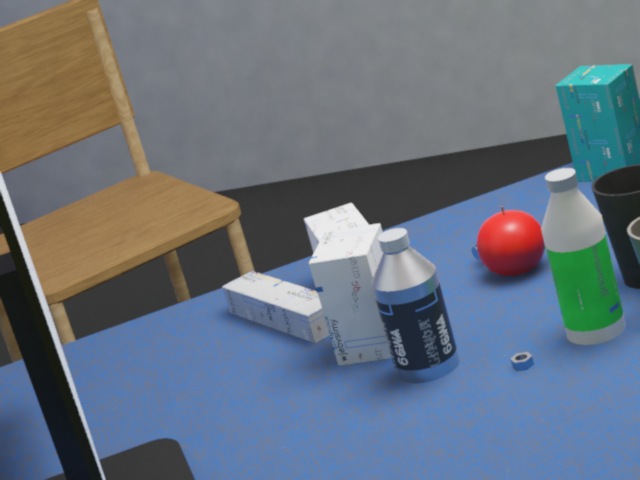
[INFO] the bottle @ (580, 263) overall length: 0.18 m
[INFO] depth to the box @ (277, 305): 2.03 m
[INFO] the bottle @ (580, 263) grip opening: 0.06 m
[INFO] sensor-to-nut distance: 1.80 m
